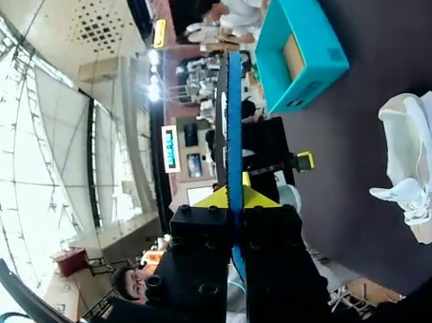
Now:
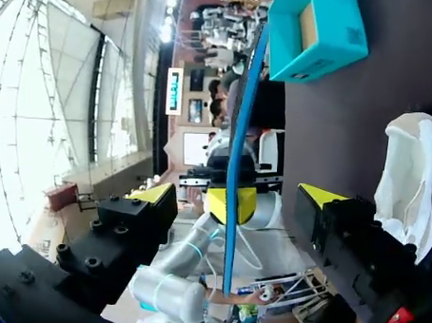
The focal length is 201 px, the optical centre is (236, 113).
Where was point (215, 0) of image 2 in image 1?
[196, 52]
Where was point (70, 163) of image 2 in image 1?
[75, 229]
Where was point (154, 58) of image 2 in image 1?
[145, 119]
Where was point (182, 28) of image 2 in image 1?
[168, 84]
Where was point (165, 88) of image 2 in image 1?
[160, 147]
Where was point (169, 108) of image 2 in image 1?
[168, 166]
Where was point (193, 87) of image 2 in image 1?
[188, 143]
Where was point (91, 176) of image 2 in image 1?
[99, 240]
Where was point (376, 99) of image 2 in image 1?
[366, 101]
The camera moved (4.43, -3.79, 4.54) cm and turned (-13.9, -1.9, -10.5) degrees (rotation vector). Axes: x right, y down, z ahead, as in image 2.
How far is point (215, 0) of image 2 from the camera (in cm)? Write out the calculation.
In image 1: (196, 52)
Lens distortion: too large to triangulate
Depth by eye ≈ 571.9 cm
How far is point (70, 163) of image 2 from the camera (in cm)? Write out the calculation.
In image 1: (75, 229)
Lens distortion: too large to triangulate
Depth by eye ≈ 406.6 cm
